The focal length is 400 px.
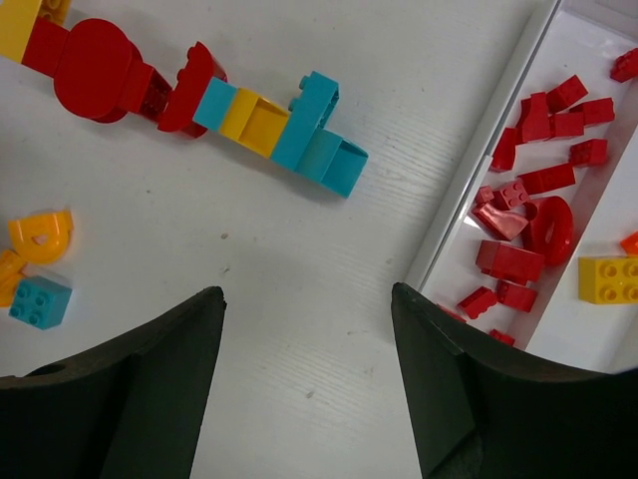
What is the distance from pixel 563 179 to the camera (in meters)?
0.271

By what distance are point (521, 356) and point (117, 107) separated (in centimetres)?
27.7

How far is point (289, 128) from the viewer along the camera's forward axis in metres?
0.253

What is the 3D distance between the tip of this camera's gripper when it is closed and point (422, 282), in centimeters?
13.3

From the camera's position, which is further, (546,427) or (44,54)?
(44,54)

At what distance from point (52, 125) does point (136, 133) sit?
70mm

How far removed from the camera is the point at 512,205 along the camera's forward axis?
26.7 centimetres

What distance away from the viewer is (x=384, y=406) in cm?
31.2

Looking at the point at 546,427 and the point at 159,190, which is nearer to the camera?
the point at 546,427

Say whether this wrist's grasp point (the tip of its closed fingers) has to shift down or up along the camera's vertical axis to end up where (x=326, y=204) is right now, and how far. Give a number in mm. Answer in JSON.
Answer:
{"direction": "up", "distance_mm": 49}

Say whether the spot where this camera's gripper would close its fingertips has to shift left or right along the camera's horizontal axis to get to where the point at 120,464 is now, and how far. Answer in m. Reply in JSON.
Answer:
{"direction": "left", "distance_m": 0.033}

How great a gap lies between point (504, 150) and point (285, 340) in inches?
8.44

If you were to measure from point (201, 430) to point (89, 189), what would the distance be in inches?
8.53

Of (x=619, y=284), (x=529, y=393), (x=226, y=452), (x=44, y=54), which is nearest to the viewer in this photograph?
(x=529, y=393)

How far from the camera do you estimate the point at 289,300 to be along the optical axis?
1.018ft

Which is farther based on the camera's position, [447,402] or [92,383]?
[447,402]

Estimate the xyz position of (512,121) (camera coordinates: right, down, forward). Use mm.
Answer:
(137, -87, 280)

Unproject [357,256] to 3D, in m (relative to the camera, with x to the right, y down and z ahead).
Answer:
(0.028, 0.011, 0.304)

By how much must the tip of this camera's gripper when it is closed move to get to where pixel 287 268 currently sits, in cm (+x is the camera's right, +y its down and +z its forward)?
(-2.1, 0.1, 15.9)

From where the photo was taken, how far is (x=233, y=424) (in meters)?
0.321

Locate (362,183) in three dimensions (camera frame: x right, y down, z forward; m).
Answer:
(0.031, -0.045, 0.300)

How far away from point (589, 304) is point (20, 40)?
0.424 m

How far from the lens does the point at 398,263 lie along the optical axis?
0.994 feet

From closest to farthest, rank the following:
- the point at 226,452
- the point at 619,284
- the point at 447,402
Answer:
the point at 447,402
the point at 619,284
the point at 226,452

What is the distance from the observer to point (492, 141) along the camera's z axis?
0.251 m

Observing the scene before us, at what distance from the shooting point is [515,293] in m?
0.274

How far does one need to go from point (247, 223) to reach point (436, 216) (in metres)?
0.144
